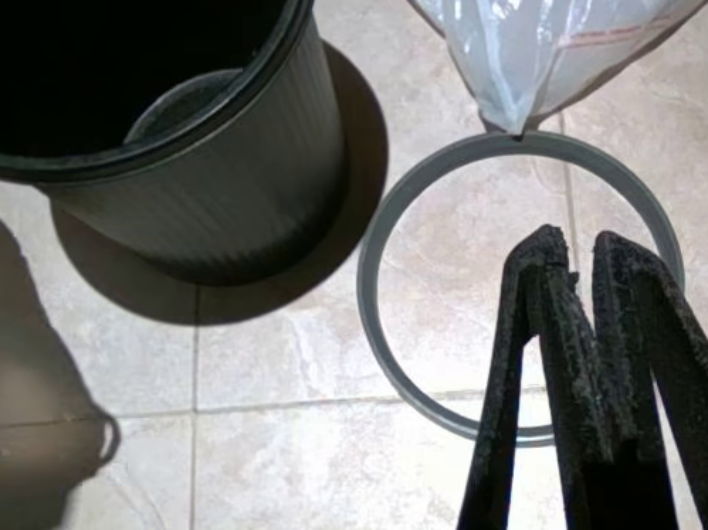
Query: How far off is the grey bin at 229,165 from whoever took this picture?
Result: 60.9 centimeters.
Query: What's the z-distance of the spot at 444,132 from the camera?
Result: 76.0 centimeters.
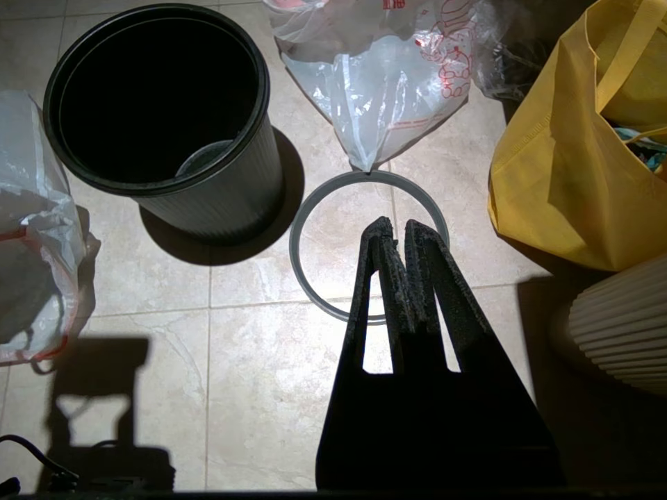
Query: How far off is the spot at 359,50 from whoever took this picture?
Result: 76.6 centimeters.
Query: What's the z-distance of the spot at 33,438 from the camera?
Result: 67.2 centimeters.
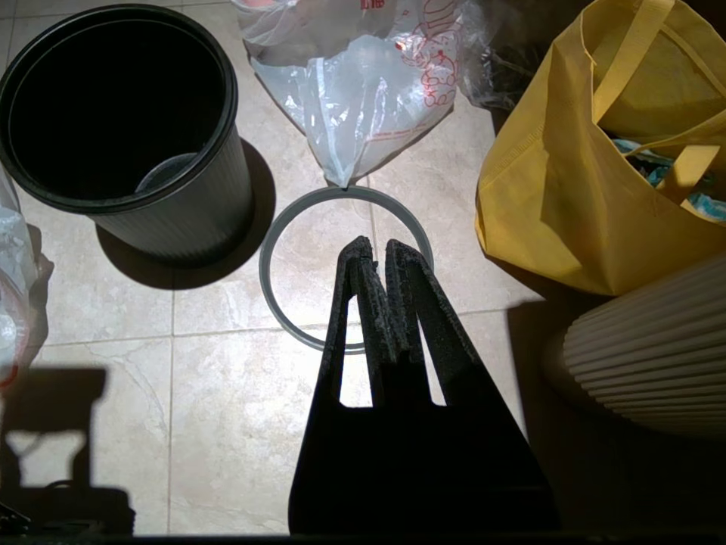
Query: How far off is the spot at 81,327 from whoever took this picture?
Result: 67.9 centimeters.
Query: What's the z-distance of the spot at 144,359 from the camera?
Result: 66.6 centimeters.
